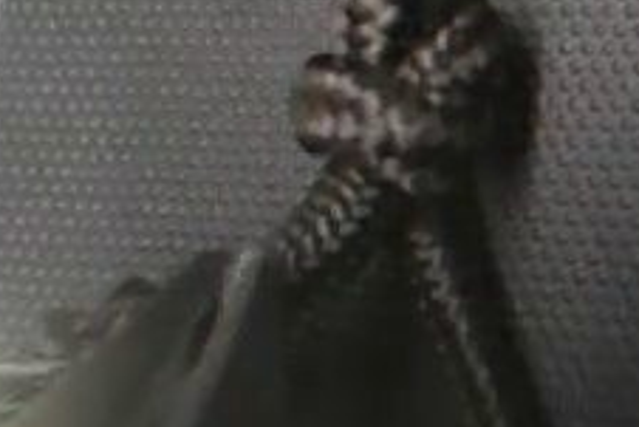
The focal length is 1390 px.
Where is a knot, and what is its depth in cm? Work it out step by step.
Location: (417, 120)
Endpoints: (307, 149), (515, 82)
Size in pixels = √((515 − 307)² + (149 − 82)²) = 219 px
Physical size ≈ 2.0 cm
Distance from the camera = focal length × physical size / size in pixels = 1390 × 2.0 / 219 = 12.7 cm
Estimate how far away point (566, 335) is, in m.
0.128
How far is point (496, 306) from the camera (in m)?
0.129
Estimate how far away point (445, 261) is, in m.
0.127
